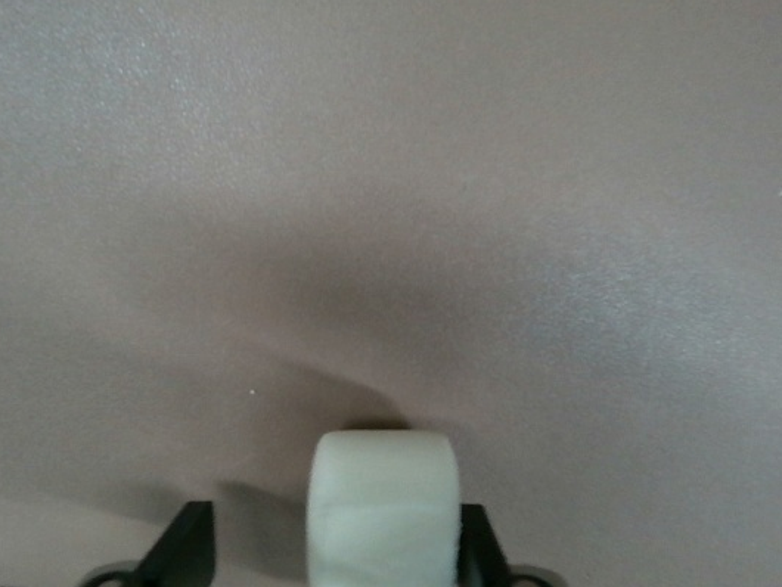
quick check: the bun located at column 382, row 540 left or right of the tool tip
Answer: Right
